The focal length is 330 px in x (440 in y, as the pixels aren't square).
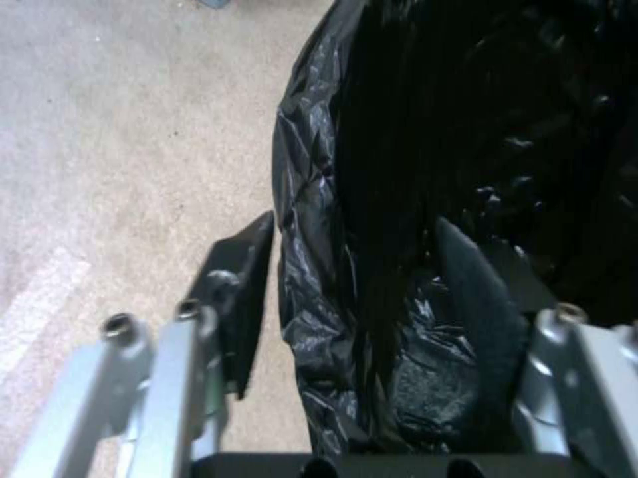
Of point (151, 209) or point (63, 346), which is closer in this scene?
point (63, 346)

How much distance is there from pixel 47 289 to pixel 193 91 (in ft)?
0.762

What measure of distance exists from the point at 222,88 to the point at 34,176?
22.5 centimetres

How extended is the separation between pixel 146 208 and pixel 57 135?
0.490 ft

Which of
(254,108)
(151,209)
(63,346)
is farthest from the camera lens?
(254,108)

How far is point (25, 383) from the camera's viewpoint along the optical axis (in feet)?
0.961

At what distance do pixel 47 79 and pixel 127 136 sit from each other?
144 mm

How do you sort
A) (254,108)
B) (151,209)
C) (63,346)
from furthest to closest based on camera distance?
(254,108) → (151,209) → (63,346)

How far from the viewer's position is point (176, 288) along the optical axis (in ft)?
1.073

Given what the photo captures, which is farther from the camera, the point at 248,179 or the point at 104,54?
the point at 104,54

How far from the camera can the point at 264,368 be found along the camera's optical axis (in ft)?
0.992

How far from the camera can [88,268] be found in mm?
333

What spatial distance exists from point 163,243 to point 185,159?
8.4 centimetres

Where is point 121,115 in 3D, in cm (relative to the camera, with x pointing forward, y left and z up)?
(40.5, 24.6, 12.2)

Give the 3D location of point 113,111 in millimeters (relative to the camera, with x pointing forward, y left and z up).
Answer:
(407, 258, 126)

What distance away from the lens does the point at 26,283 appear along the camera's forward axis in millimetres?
326

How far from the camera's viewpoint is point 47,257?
0.337m

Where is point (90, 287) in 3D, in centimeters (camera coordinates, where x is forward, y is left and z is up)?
(32.6, 22.9, -3.0)

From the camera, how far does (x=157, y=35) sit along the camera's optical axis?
0.458 metres

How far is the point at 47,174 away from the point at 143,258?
152 millimetres

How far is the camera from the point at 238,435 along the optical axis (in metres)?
0.285

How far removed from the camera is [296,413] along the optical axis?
0.955 feet
